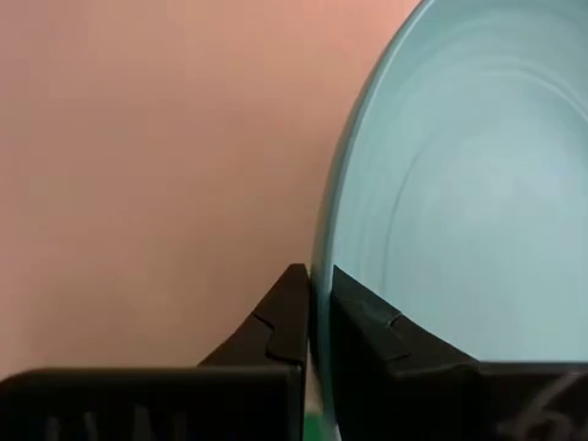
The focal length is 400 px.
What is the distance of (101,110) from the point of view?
0.196 metres

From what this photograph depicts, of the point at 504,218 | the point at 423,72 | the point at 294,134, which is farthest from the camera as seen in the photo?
the point at 294,134

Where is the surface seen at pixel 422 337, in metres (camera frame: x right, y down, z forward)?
(0.021, 0.020, 0.067)

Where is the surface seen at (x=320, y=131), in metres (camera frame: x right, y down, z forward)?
(0.015, -0.053, 0.241)

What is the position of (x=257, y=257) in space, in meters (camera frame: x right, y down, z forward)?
(-0.019, 0.019, 0.210)

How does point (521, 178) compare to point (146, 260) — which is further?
point (146, 260)

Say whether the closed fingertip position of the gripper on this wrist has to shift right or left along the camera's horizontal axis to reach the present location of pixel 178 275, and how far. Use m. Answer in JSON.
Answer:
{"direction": "left", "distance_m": 0.064}

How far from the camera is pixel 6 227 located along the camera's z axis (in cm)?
17.3

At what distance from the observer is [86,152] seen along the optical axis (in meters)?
0.190

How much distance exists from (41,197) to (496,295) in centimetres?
19.7

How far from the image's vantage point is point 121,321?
183mm

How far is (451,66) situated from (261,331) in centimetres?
11.1

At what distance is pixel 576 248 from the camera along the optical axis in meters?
0.163

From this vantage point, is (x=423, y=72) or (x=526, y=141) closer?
(x=423, y=72)

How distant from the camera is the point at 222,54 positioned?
0.225m

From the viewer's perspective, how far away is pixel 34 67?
0.187m

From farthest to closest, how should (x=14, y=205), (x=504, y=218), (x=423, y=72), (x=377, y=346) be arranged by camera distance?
(x=14, y=205) > (x=504, y=218) > (x=423, y=72) > (x=377, y=346)

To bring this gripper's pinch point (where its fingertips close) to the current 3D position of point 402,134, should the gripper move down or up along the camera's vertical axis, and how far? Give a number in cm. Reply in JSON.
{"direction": "up", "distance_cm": 4.5}

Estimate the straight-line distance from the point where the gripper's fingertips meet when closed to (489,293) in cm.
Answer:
7.3

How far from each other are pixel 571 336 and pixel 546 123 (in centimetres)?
8.5

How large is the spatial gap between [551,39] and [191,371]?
0.566 ft

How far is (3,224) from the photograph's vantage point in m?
0.172

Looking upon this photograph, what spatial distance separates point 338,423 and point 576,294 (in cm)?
13.1

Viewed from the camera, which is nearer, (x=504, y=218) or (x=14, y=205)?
(x=504, y=218)

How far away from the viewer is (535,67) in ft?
0.486

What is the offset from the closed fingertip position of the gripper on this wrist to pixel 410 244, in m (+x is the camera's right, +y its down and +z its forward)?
(0.031, -0.010, 0.022)

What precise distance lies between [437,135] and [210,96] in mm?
133
